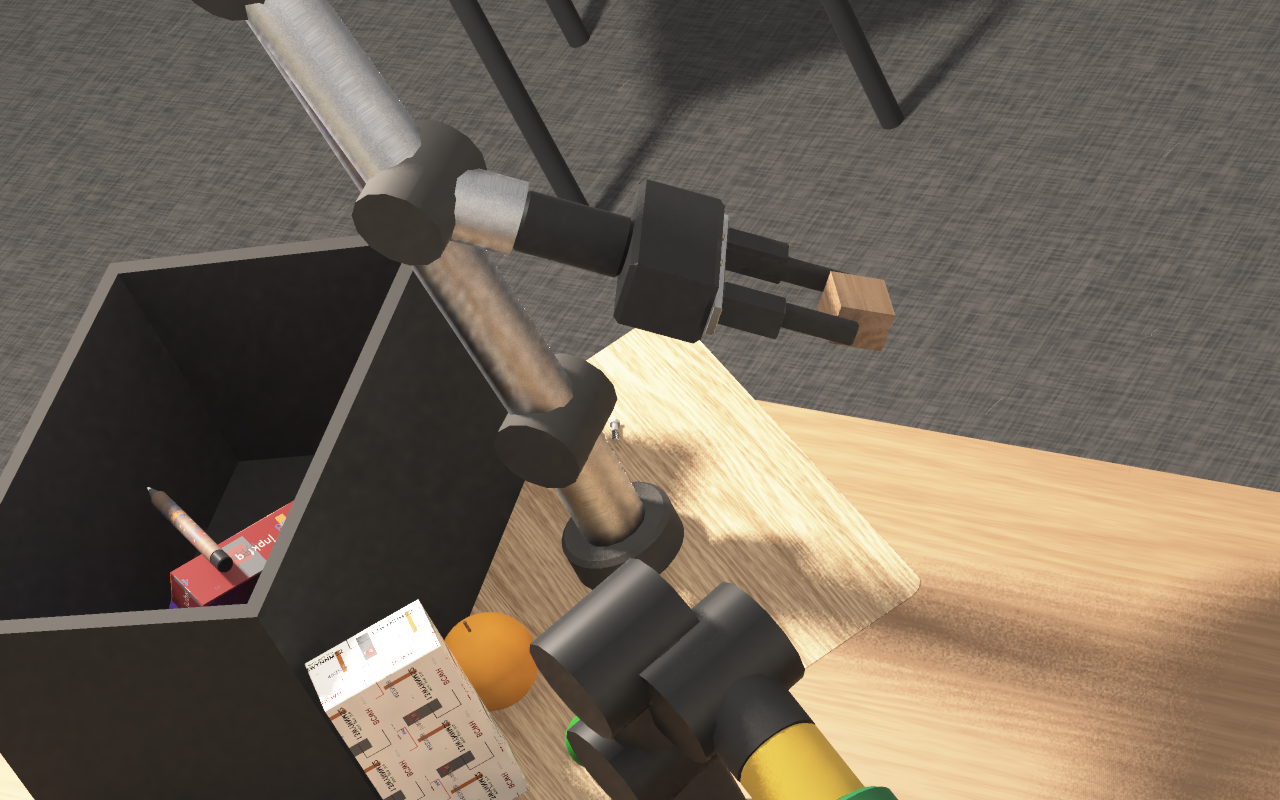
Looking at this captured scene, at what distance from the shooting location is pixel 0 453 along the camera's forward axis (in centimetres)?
533.5

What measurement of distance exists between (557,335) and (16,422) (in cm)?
73.5

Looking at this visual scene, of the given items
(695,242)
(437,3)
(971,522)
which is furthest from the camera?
(437,3)

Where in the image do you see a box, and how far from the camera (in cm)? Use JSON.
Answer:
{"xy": [414, 714], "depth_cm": 315.9}

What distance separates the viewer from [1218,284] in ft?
15.316

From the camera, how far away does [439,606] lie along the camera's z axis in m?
3.359

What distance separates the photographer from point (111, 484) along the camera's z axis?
11.450 feet

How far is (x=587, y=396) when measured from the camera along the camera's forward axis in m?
3.268

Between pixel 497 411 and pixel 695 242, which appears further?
pixel 497 411

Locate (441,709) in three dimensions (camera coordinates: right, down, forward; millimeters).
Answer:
(-142, 221, 3164)

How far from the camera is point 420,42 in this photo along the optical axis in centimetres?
561.4

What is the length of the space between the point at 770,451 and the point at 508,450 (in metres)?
0.231

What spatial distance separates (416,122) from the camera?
3.027 m

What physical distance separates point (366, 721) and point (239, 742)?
0.149 m

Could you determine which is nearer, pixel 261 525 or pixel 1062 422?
pixel 261 525

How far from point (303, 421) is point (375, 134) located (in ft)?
2.064

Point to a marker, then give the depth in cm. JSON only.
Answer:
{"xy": [190, 530], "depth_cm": 344.2}

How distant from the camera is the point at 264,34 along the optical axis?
3011mm

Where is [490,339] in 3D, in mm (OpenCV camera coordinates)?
(-108, -44, 3206)
